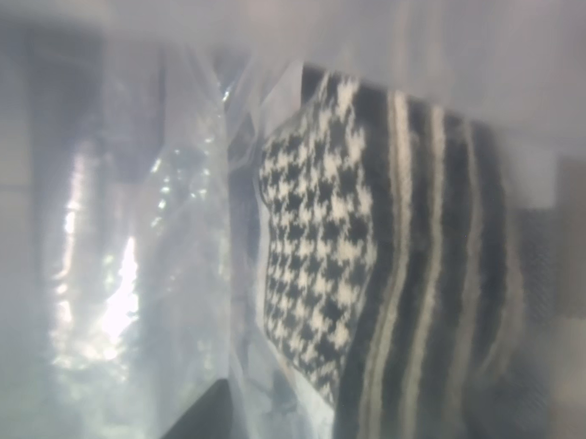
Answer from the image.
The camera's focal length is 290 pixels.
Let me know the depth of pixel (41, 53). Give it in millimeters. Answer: 523 mm.
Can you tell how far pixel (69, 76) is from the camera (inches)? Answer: 21.1 in.
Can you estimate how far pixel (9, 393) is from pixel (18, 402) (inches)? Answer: 0.9 in.
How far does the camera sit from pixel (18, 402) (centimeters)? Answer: 56.9 cm.
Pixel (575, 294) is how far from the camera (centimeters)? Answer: 11.6 cm.
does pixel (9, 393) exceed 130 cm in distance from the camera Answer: No.
